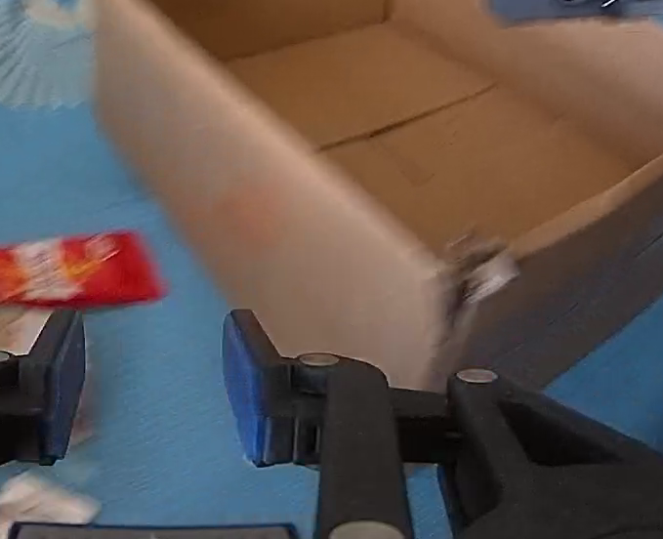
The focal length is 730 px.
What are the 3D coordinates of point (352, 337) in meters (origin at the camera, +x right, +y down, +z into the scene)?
(0.010, 0.029, 0.308)

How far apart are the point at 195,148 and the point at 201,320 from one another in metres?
0.09

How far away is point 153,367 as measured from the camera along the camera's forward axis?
0.37 metres

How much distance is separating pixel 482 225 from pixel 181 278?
18.4cm

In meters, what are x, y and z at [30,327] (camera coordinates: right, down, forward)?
(-0.145, 0.031, 0.334)

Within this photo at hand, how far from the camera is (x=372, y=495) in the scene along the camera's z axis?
0.07 m

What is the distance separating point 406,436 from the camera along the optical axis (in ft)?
0.33

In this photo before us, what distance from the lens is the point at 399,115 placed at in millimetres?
516

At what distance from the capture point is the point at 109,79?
1.511 feet

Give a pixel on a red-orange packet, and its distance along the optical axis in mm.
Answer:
[34, 280], 383 mm

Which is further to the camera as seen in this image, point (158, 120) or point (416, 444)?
point (158, 120)

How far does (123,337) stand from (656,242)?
288 millimetres

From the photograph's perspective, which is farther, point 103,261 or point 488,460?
point 103,261

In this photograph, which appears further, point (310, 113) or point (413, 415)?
point (310, 113)

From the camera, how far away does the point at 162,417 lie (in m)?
0.35

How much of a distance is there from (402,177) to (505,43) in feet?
0.53

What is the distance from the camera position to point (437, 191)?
458mm

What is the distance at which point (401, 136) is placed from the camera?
499 mm
